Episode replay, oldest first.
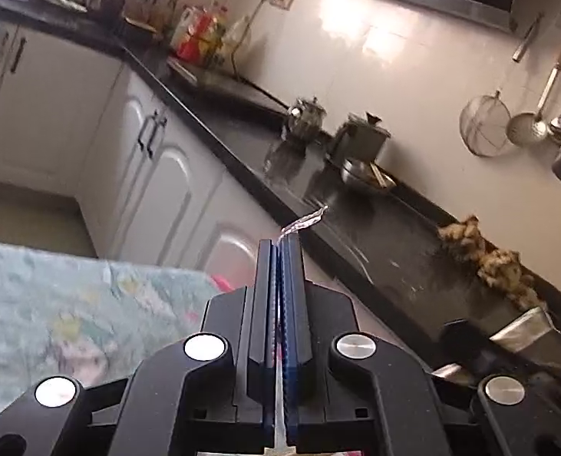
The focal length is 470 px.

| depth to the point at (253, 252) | 93 cm. |
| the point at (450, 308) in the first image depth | 72 cm. |
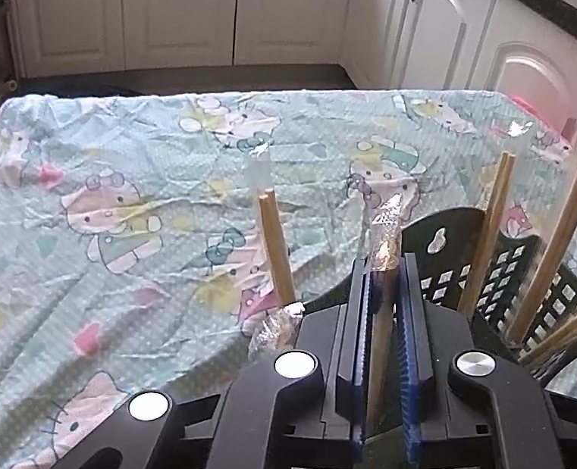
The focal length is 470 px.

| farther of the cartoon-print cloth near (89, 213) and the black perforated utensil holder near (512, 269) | The cartoon-print cloth. |
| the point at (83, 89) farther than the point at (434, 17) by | 49 cm. |
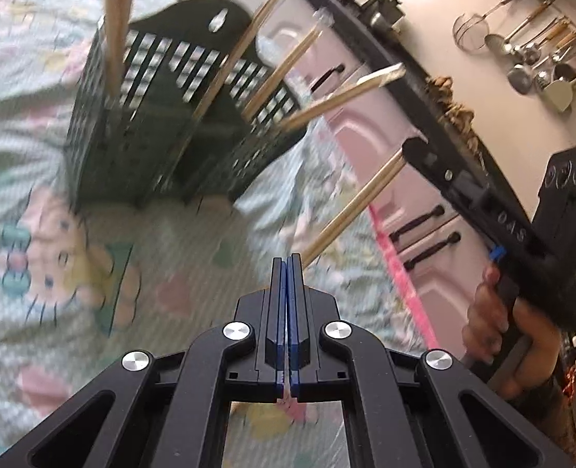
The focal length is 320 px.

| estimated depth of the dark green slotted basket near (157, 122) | 17 cm. |
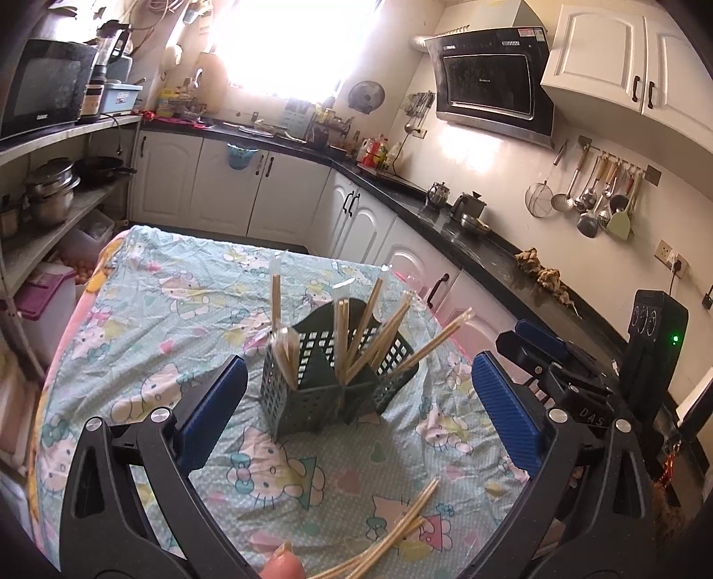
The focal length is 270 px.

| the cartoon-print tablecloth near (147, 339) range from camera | 31 cm. |
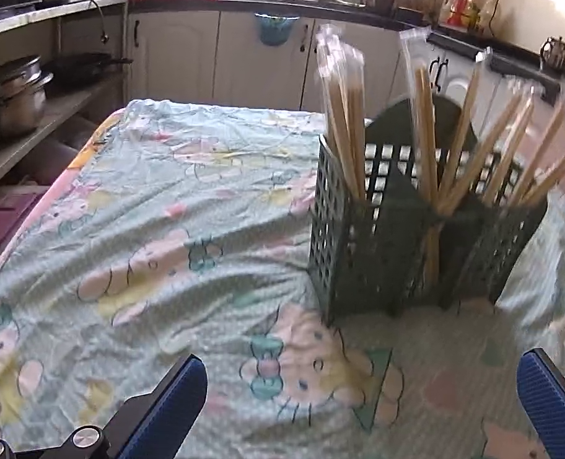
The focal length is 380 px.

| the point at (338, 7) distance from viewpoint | 159 cm. |
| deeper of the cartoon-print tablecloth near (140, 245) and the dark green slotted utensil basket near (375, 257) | The cartoon-print tablecloth. |
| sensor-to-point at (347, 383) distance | 24 cm. |
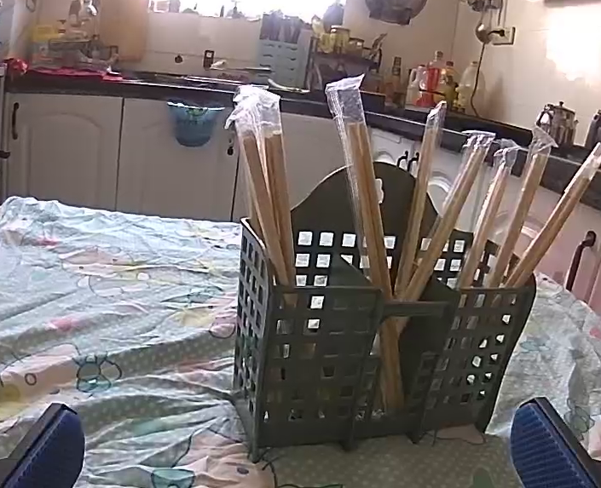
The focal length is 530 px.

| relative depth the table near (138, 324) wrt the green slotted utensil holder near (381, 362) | 11 cm. |
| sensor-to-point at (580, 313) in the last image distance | 57 cm. |
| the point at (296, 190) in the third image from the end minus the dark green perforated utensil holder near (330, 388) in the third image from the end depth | 138 cm. |
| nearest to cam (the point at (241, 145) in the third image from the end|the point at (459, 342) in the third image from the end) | The point at (459, 342) in the third image from the end. |
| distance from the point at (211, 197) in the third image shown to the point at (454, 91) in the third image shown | 107 cm. |
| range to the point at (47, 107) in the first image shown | 150 cm. |
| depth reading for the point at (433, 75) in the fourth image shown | 168 cm. |
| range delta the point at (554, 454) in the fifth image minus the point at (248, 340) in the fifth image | -20 cm. |
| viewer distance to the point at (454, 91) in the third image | 98 cm. |
